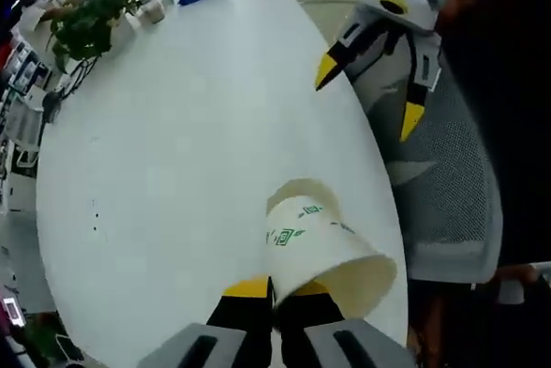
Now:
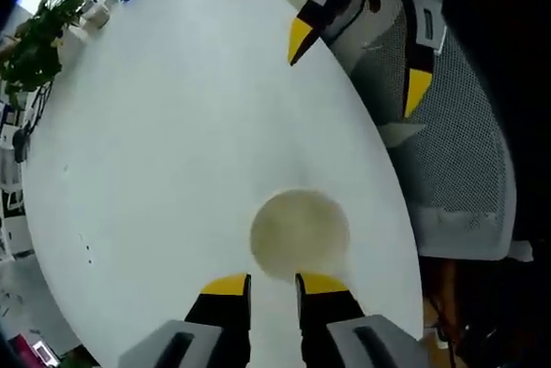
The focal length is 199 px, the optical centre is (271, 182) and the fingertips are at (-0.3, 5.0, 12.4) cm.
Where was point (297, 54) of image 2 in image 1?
[322, 83]
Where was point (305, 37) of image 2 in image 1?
[331, 70]
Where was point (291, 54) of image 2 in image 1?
[318, 82]
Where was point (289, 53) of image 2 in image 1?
[315, 81]
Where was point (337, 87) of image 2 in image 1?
[352, 118]
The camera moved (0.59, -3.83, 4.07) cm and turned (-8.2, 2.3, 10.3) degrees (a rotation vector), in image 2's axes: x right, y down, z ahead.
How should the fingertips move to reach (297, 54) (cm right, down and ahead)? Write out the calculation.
In image 1: (322, 83)
Lens distortion: too large to triangulate
Estimated depth ~ 16.8 cm
Right of the camera ~ 2.6 cm
Down from the camera ~ -12.7 cm
From the fingertips = (right, down, depth) - fingertips = (2.6, -12.7, 16.8) - (-0.3, 5.0, 12.4) = (2.9, -17.7, 4.4) cm
Between the fingers? no
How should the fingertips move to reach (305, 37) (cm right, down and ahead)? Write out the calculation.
In image 1: (331, 70)
Lens distortion: too large to triangulate
Estimated depth ~ 14.7 cm
Right of the camera ~ 3.2 cm
Down from the camera ~ -13.5 cm
From the fingertips = (right, down, depth) - fingertips = (3.2, -13.5, 14.7) - (-0.3, 5.0, 12.4) = (3.5, -18.5, 2.3) cm
Between the fingers? no
